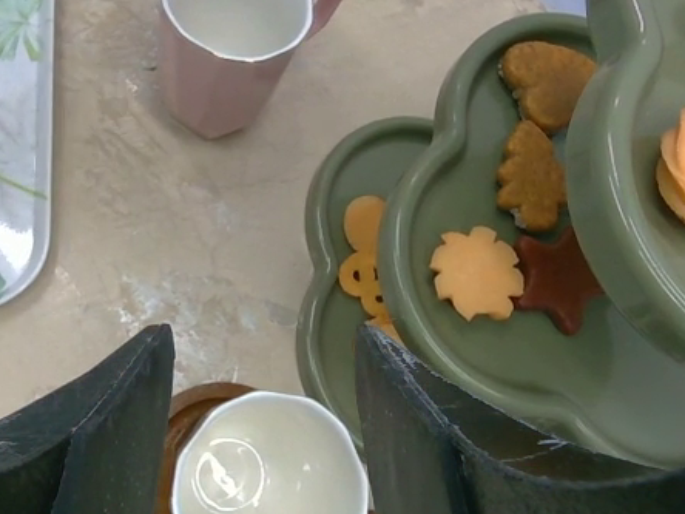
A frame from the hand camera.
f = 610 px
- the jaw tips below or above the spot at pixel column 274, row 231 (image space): below
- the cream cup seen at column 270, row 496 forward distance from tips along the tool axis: 0.038 meters
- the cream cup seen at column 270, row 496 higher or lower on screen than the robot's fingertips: lower
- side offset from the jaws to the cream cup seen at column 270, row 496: 0.003 meters to the right
